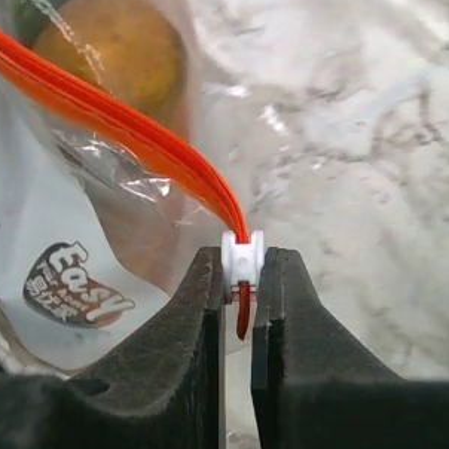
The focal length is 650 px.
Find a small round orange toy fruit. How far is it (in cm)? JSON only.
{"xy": [116, 46], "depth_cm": 16.9}
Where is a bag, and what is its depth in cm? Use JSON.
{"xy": [24, 64], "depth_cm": 13.5}
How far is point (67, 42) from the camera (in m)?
0.161
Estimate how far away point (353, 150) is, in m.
0.318
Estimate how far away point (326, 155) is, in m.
0.318
